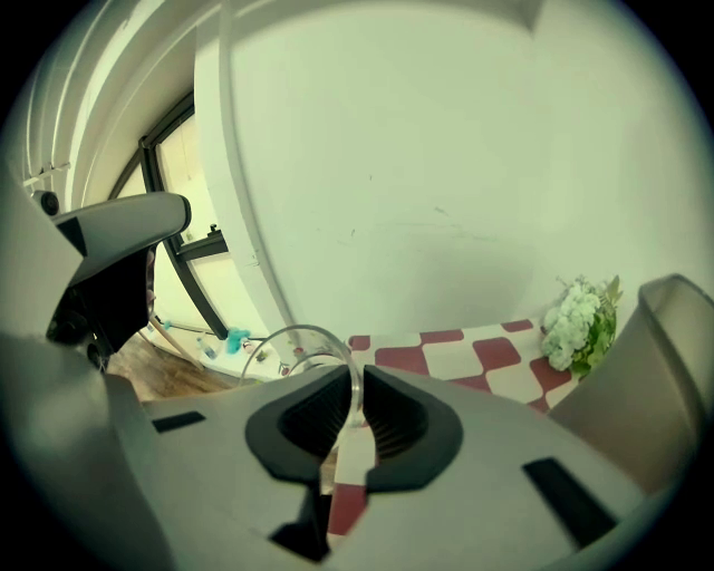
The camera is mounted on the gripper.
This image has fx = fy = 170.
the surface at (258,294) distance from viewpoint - 51.8 centimetres
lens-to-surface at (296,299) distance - 57.0 centimetres
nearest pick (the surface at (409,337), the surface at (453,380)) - the surface at (453,380)
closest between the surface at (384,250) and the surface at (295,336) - the surface at (295,336)
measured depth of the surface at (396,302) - 54.0 centimetres
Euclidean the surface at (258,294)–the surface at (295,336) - 49.2 centimetres
